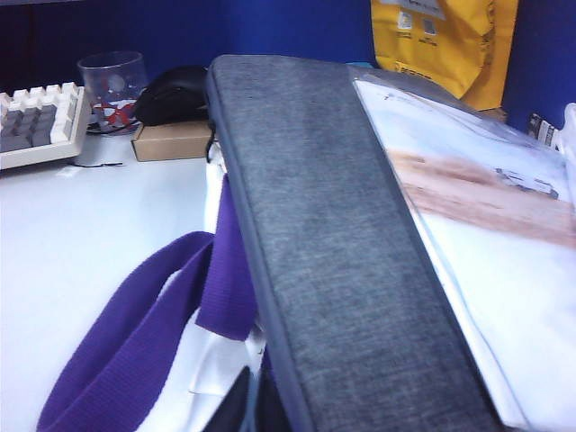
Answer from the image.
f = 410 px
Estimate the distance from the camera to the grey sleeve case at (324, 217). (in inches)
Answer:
About 8.6 in.
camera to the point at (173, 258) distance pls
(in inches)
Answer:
About 10.4 in.
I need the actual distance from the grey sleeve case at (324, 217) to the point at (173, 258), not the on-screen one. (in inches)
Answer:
About 4.2 in.
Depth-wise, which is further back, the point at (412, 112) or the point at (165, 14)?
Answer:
The point at (165, 14).
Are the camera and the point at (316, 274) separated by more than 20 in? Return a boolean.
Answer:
False
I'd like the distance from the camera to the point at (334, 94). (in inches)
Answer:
About 13.0 in.
